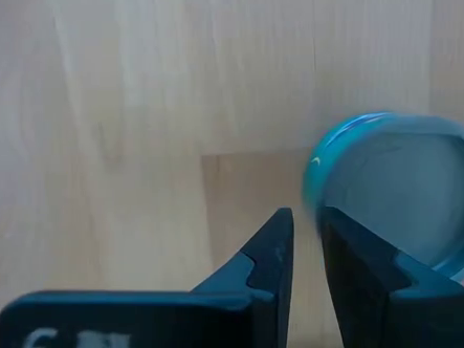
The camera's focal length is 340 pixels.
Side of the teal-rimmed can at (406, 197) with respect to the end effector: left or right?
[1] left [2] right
[2]
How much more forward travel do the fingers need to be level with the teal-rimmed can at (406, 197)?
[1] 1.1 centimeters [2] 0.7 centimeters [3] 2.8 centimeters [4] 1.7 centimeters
[3]
